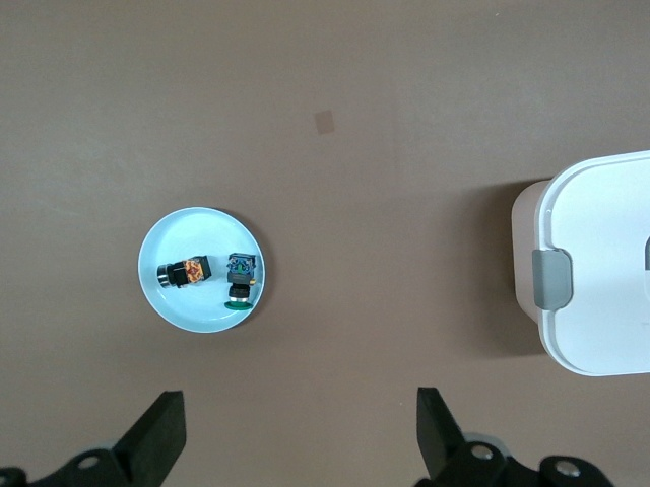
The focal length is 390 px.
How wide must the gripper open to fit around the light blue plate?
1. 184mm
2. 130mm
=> 1.
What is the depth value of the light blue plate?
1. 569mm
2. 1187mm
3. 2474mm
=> 1.
